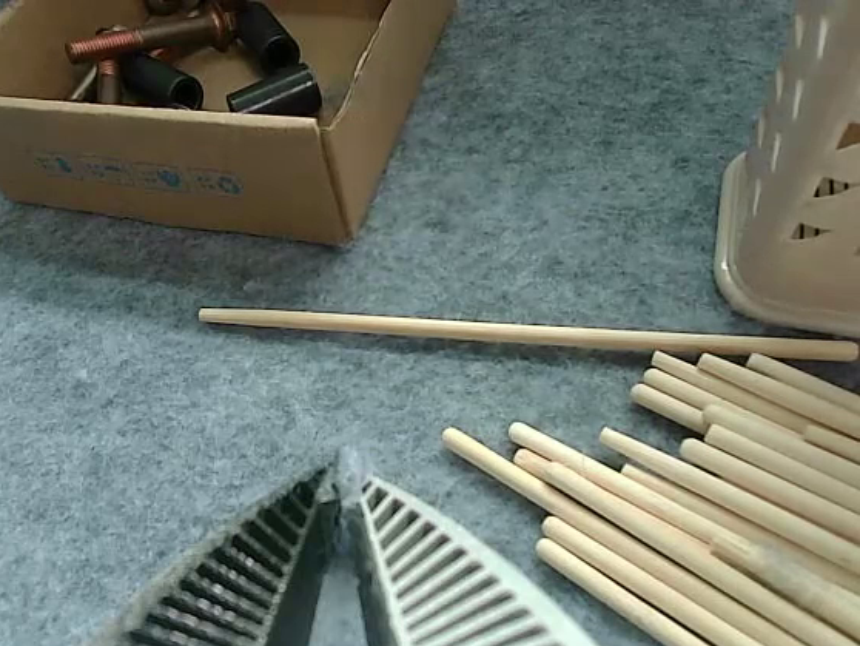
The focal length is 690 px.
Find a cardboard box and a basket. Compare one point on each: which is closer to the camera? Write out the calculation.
Cardboard box: at (296, 178), depth ≈ 21.9 cm
Basket: at (789, 199), depth ≈ 17.3 cm
Compare the depths: 17.3 < 21.9
Closer: basket
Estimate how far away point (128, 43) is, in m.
0.291
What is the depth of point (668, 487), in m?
0.178
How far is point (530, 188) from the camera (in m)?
0.246
